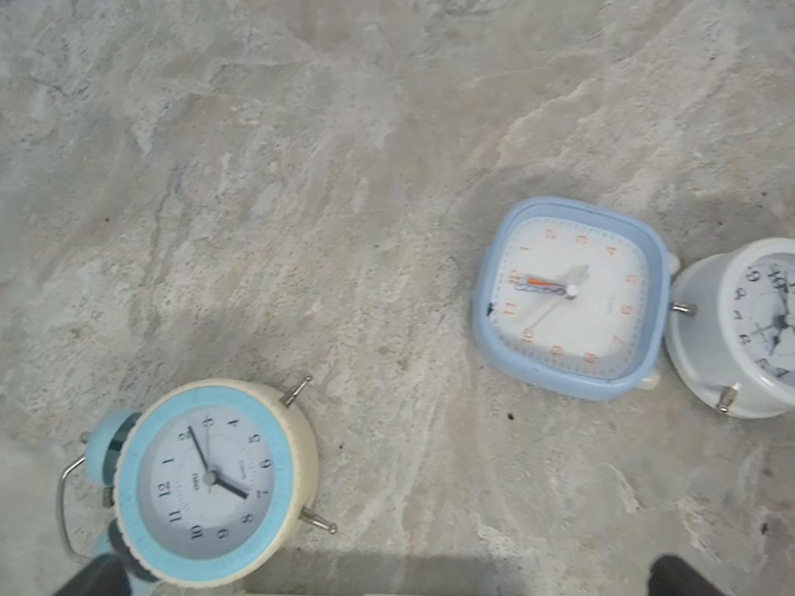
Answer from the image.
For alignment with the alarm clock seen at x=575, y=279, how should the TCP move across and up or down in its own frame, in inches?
In the gripper frame, pointing the fingers straight at the alarm clock seen at x=575, y=279 calls for a shift of 3.6 in to the right and 1.5 in down.
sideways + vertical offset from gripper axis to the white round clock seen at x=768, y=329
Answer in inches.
To line the gripper up with the white round clock seen at x=768, y=329 in its own frame, it should move 7.4 in to the right and 2.2 in down.
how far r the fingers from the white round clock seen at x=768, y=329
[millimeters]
It's 256 mm.
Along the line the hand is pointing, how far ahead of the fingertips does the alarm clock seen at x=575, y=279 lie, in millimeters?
182 mm forward.
